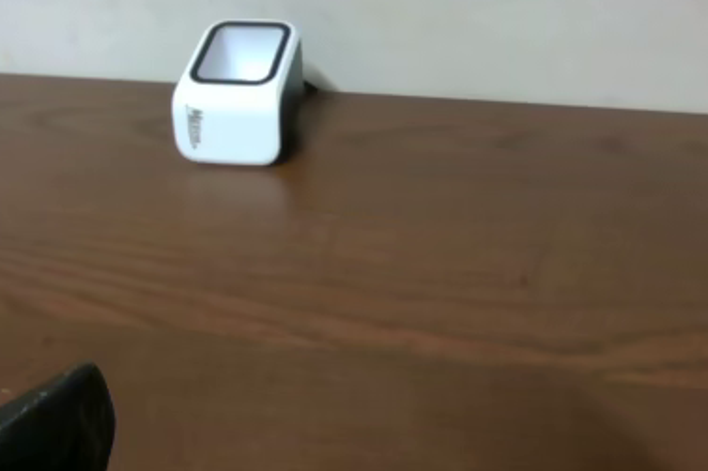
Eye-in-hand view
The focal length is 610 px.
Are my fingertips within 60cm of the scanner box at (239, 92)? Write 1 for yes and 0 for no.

1

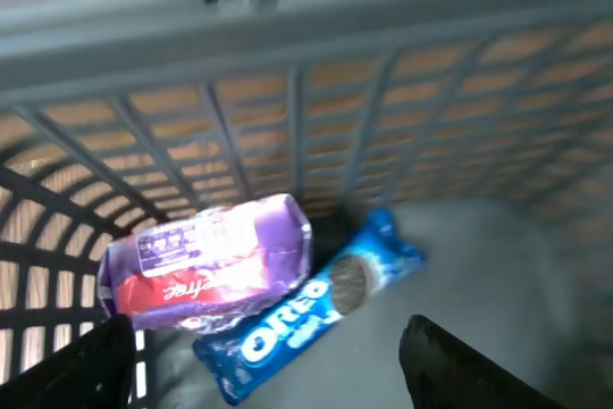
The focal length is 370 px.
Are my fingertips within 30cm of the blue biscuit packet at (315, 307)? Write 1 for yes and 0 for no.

1

